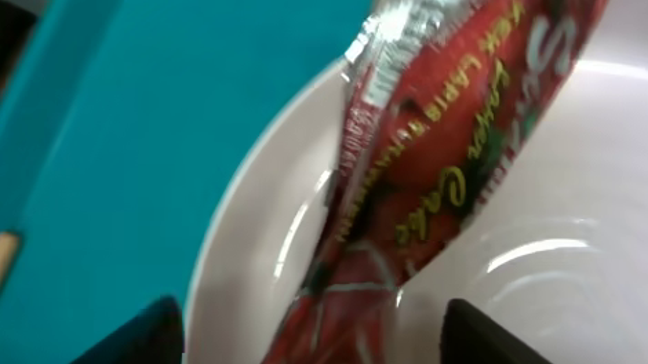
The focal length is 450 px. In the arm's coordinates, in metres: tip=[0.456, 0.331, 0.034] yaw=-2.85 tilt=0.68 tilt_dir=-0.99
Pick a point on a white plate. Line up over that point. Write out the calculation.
White plate: at (604, 255)
Going straight down, the gripper lands at: (309, 322)
Offset right in the image ≈ 0.069 m
Offset up in the image ≈ 0.013 m
Image right, in the arm's axes = (cos(yaw), sin(yaw)) = (cos(-2.85), sin(-2.85)) = (-0.958, -0.287)
Image up, in the arm's axes = (-sin(yaw), cos(yaw)) = (0.287, -0.958)
Move = offset right × image right + offset up × image up = 0.069 × (-0.958, -0.287) + 0.013 × (0.287, -0.958) = (-0.062, -0.032) m
New position = tip + move = (0.456, 0.331) + (-0.062, -0.032) = (0.394, 0.299) m
Distance to move = √((-0.062)² + (-0.032)²) = 0.070 m
Lined up to begin with (within 0.02 m)? 0.070 ≥ 0.02, so no
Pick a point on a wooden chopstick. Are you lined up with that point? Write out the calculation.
Wooden chopstick: at (6, 243)
Going straight down, the gripper lands at: (309, 322)
Offset right in the image ≈ -0.115 m
Offset up in the image ≈ 0.017 m
Image right, in the arm's axes = (cos(yaw), sin(yaw)) = (cos(-2.85), sin(-2.85)) = (-0.958, -0.287)
Image up, in the arm's axes = (-sin(yaw), cos(yaw)) = (0.287, -0.958)
Move = offset right × image right + offset up × image up = -0.115 × (-0.958, -0.287) + 0.017 × (0.287, -0.958) = (0.115, 0.017) m
New position = tip + move = (0.456, 0.331) + (0.115, 0.017) = (0.571, 0.348) m
Distance to move = √(0.115² + 0.017²) = 0.116 m
Lined up (within 0.02 m)? 0.116 ≥ 0.02, so no
